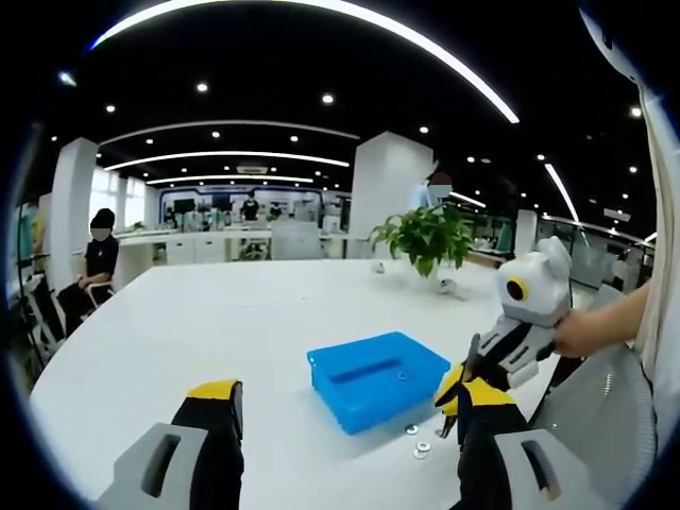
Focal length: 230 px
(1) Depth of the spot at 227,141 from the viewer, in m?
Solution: about 3.550 m
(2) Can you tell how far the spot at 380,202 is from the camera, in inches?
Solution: about 124.8 in
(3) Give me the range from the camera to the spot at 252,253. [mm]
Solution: about 4133 mm
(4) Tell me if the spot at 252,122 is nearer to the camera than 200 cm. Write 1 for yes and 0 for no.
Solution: 0
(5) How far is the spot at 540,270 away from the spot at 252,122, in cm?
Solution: about 410.9 cm
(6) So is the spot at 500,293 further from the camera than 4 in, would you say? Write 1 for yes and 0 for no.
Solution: 1
